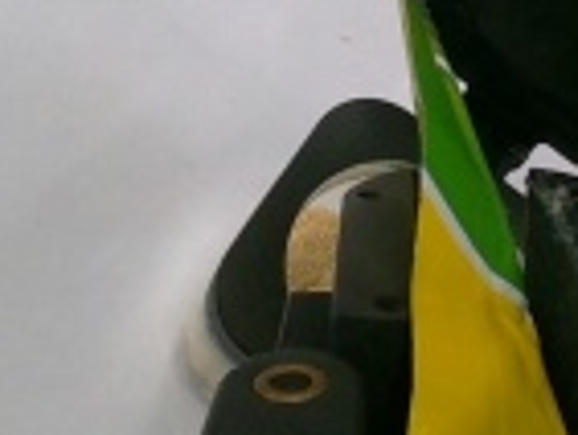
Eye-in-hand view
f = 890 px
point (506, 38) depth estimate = 7.9 in
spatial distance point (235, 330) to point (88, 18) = 5.7 in
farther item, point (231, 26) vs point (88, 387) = Point (231, 26)
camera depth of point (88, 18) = 11.7 in
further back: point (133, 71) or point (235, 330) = Point (133, 71)
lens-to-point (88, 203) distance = 11.1 in
